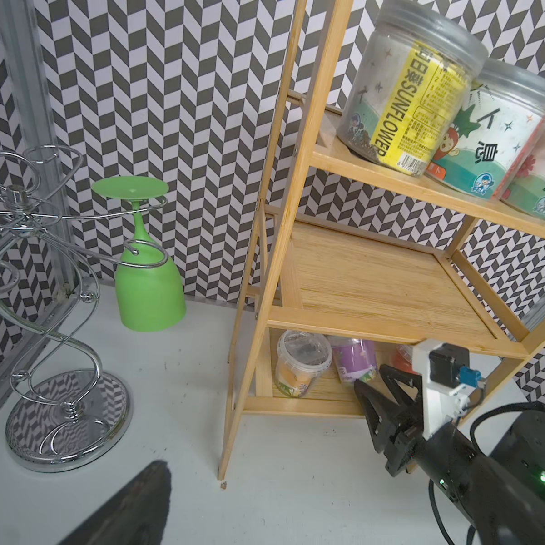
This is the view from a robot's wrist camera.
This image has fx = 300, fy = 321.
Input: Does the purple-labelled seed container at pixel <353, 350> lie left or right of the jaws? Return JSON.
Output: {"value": "right"}
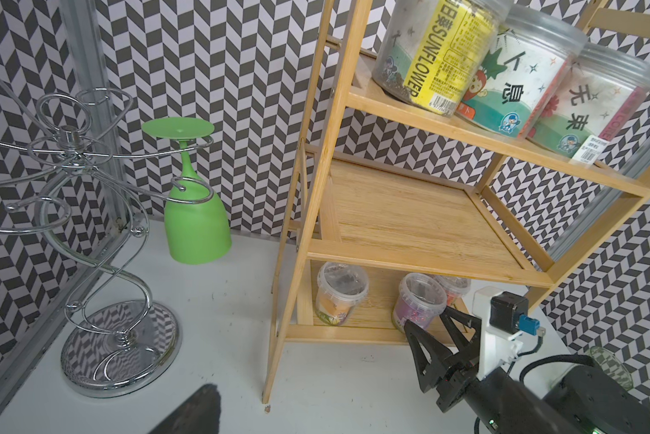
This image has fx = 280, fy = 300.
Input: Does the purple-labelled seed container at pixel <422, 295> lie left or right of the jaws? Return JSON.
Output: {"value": "right"}
